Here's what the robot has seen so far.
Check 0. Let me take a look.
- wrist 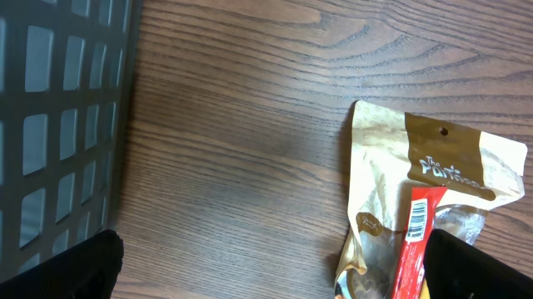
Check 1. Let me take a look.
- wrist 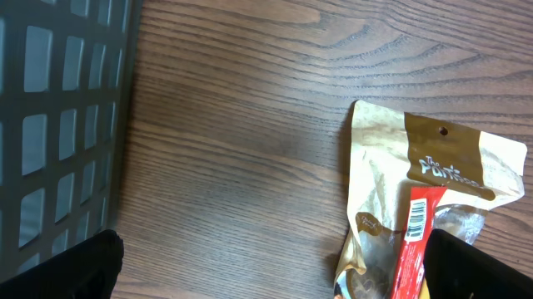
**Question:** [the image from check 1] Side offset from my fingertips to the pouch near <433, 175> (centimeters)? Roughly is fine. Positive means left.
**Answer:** -12

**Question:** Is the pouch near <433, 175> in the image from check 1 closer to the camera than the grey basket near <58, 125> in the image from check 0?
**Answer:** no

